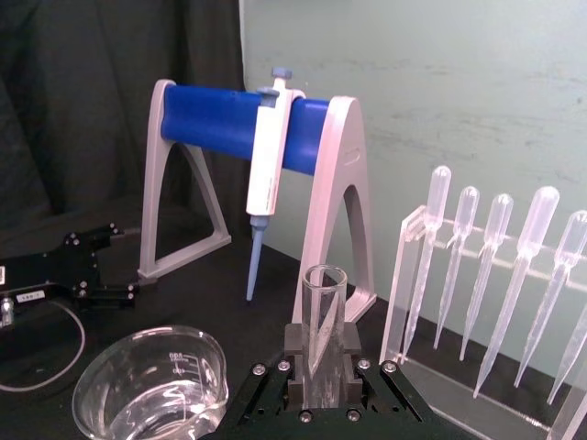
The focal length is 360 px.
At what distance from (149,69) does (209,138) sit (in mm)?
465

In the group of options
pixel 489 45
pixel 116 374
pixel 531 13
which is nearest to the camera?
pixel 116 374

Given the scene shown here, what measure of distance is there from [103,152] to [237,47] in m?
0.400

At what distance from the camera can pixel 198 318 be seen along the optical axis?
0.475 meters

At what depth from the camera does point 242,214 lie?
110.9 cm

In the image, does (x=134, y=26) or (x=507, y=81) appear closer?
(x=507, y=81)

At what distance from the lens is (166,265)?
56.3cm

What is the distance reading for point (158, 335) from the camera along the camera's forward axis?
0.279 meters

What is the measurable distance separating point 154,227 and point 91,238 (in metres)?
0.129

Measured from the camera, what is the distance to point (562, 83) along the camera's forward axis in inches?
20.29

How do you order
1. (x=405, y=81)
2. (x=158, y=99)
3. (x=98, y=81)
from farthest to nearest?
1. (x=98, y=81)
2. (x=405, y=81)
3. (x=158, y=99)

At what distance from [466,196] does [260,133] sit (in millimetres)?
184

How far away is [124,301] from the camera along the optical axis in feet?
1.200

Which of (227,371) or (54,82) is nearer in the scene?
(227,371)

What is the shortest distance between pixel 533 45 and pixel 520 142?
142mm

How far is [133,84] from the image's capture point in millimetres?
768

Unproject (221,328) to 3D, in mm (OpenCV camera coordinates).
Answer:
(-91, 138, 461)

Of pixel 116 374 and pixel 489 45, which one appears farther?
pixel 489 45

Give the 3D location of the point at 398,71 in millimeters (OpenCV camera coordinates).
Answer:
(197, -279, 670)

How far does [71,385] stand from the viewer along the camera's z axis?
37.5 cm

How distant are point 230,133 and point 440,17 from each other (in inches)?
17.03

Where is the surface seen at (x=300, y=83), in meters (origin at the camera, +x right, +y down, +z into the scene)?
(0.018, -0.314, 0.827)

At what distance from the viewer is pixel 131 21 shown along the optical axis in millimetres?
719
